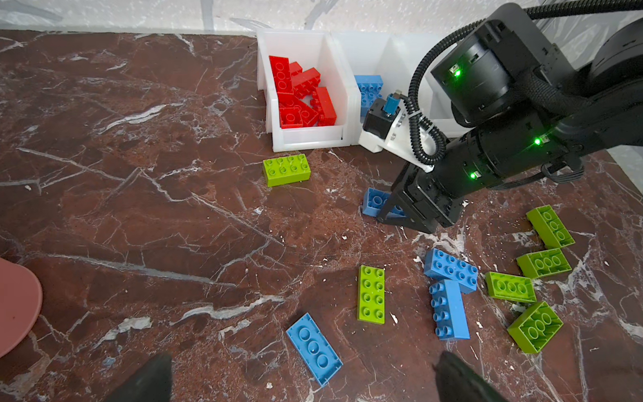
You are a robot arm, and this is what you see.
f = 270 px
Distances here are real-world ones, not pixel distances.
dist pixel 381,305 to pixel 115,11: 0.64 m
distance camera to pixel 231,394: 0.27 m
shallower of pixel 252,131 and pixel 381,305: pixel 381,305
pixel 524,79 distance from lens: 0.22 m
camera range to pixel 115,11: 0.48 m
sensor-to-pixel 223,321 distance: 0.30 m
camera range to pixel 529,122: 0.24 m
